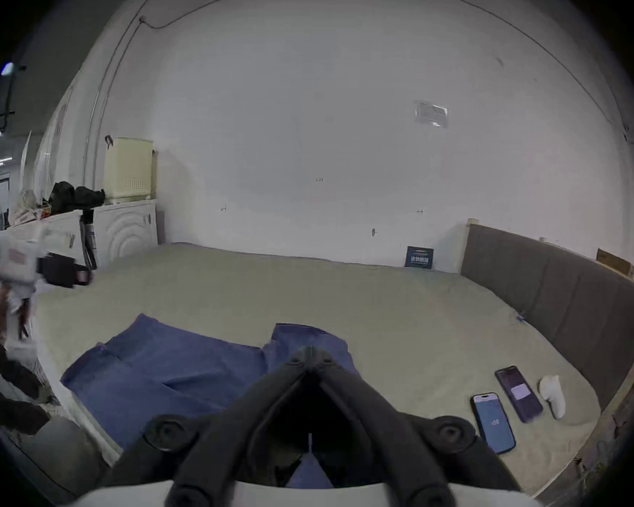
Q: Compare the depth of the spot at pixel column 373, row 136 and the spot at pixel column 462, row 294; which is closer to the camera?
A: the spot at pixel column 462, row 294
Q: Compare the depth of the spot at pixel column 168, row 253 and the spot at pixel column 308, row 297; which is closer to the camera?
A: the spot at pixel column 308, row 297
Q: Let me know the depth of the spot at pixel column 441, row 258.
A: ~44.7 inches
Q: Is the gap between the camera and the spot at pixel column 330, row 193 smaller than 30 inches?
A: nope
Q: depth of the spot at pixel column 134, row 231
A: ~40.5 inches
